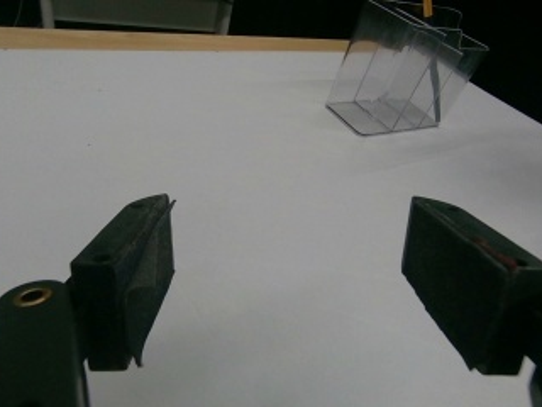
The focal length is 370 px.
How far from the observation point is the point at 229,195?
0.24 m

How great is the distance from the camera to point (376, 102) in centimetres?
33.0

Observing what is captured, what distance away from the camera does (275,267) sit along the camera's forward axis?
0.21 m

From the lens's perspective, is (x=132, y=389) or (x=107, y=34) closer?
(x=132, y=389)

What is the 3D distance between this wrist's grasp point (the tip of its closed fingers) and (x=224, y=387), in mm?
82

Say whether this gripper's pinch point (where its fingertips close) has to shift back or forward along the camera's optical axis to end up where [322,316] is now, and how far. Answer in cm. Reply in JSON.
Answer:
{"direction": "forward", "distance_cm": 7.8}

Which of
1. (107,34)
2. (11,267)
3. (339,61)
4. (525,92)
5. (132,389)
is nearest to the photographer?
(132,389)

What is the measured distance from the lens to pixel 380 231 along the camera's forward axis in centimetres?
25.5

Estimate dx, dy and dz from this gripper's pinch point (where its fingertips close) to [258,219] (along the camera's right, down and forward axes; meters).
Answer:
(-0.012, 0.003, 0.117)

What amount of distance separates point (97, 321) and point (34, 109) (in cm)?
24.5

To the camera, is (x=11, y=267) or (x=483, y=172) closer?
(x=11, y=267)

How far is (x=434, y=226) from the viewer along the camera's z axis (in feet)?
0.29

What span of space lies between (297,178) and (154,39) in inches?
11.41

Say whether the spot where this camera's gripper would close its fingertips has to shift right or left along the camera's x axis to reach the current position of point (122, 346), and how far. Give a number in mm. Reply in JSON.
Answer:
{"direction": "left", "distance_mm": 31}

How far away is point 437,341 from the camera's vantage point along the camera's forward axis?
200mm

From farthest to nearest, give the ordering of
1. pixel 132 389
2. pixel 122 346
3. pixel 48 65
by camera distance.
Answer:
pixel 48 65
pixel 132 389
pixel 122 346

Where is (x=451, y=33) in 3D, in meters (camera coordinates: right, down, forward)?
(0.148, -0.140, 0.309)

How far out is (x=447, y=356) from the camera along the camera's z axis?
0.20 meters

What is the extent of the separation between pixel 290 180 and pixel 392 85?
13.2cm

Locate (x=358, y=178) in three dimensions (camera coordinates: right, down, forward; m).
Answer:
(0.069, -0.019, 0.296)

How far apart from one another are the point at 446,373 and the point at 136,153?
223 mm

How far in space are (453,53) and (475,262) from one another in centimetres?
31.4

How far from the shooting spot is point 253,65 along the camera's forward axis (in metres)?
0.41

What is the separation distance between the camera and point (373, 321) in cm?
19.8

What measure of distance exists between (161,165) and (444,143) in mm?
293

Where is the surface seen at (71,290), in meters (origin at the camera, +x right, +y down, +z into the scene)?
(-0.035, 0.016, 0.063)

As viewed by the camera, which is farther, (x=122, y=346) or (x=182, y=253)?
(x=182, y=253)
